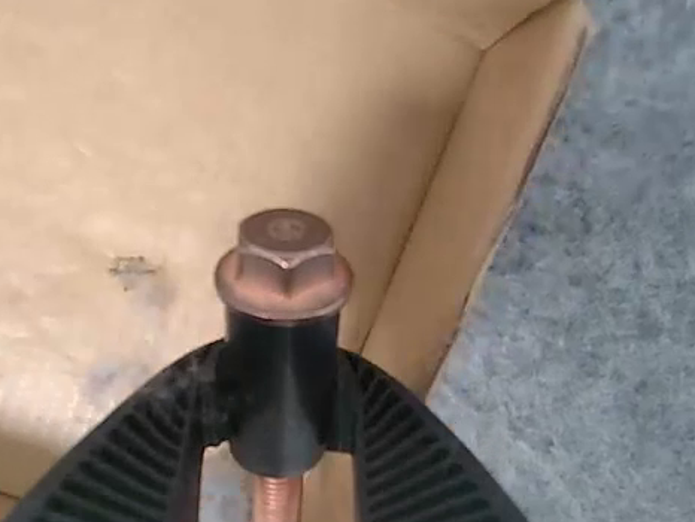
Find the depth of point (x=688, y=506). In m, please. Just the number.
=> 0.174
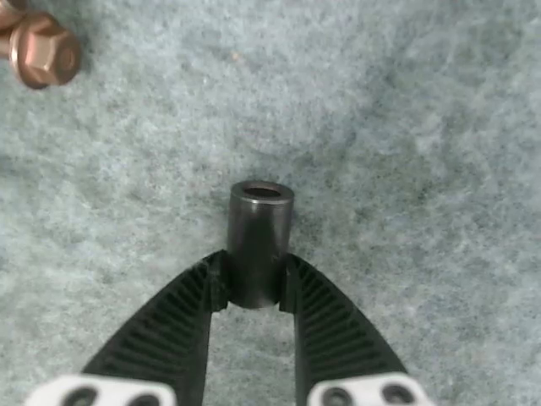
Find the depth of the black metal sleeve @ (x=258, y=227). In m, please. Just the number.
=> 0.107
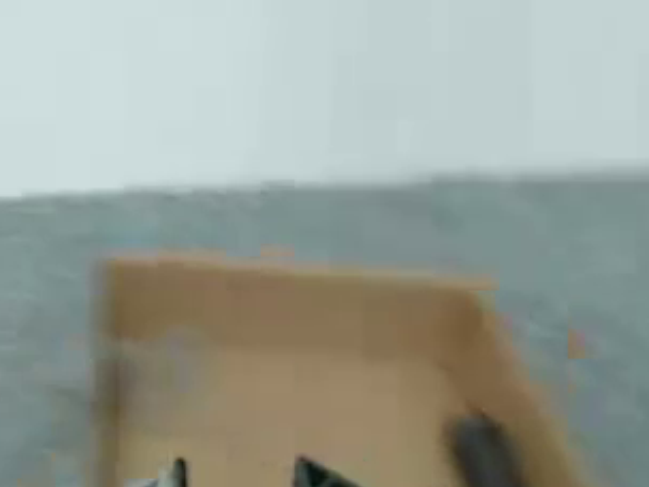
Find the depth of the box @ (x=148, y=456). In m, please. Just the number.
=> 0.353
